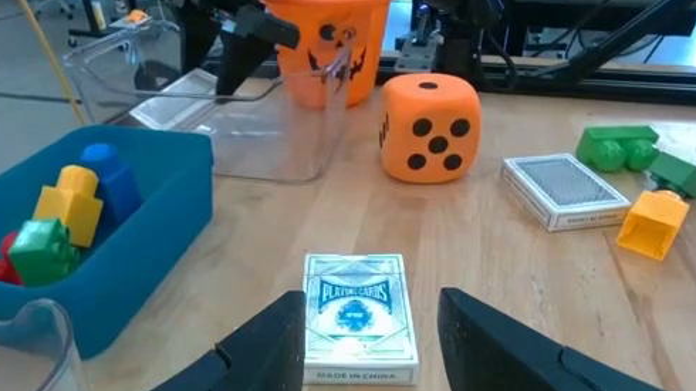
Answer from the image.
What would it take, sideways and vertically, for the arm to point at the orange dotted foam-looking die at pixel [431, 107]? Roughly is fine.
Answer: 8 cm right, 2 cm up
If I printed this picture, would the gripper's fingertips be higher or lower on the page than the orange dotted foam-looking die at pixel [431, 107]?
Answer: lower
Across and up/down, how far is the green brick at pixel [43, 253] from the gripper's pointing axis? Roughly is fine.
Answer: 17 cm left, 5 cm down
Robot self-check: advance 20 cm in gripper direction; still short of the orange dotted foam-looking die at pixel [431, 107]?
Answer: yes
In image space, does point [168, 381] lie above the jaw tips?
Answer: no
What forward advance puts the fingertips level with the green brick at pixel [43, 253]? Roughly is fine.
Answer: about 14 cm
